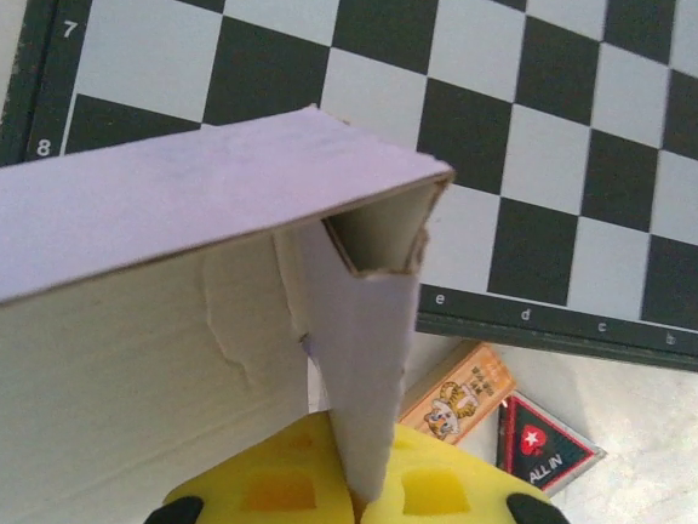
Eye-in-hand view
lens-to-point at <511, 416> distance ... 23.1 cm
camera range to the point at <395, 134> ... 18.3 cm
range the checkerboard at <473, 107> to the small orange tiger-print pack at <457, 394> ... 12.5 cm
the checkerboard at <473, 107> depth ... 19.2 cm
